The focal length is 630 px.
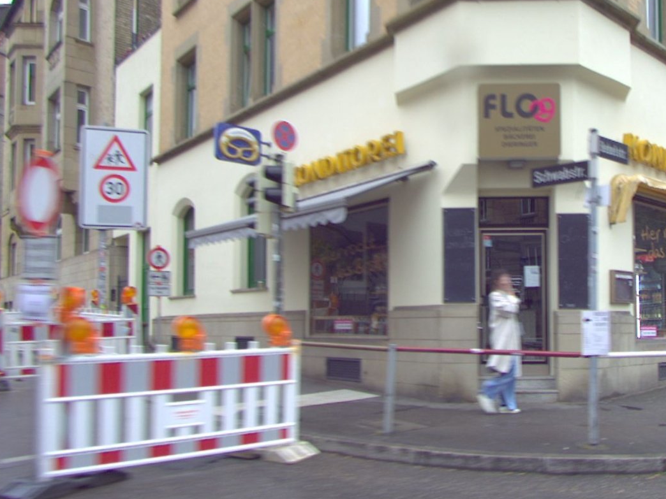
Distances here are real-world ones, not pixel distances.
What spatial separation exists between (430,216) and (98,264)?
15.4 m

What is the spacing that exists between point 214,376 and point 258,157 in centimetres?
756

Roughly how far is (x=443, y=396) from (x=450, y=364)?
0.44 meters

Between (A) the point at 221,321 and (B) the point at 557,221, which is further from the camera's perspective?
(A) the point at 221,321

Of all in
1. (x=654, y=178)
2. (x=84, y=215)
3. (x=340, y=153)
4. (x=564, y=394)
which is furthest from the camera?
(x=84, y=215)

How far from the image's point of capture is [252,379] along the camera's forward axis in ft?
19.7

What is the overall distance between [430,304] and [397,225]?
138 centimetres

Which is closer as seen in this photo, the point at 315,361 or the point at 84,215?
the point at 315,361

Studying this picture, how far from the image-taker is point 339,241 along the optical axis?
1215 centimetres

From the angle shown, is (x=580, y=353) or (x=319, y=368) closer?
(x=580, y=353)

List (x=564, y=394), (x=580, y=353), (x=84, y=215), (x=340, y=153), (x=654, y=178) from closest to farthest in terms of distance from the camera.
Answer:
(x=580, y=353) → (x=564, y=394) → (x=654, y=178) → (x=340, y=153) → (x=84, y=215)

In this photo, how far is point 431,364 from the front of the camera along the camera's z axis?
28.5 feet

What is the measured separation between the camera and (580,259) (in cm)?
839

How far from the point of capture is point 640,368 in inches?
345

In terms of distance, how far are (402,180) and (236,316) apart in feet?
18.3

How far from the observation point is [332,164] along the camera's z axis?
10874 mm

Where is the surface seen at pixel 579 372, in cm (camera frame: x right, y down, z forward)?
(336, 161, 818)

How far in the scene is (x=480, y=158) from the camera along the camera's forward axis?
29.1 ft

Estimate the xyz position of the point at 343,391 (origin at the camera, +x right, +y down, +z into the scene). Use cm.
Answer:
(17, 208, 962)

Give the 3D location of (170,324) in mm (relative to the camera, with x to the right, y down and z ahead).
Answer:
(-3992, 1824, 16623)

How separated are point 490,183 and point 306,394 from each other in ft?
13.1

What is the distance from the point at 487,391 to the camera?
7573 millimetres

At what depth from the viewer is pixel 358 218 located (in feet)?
41.0
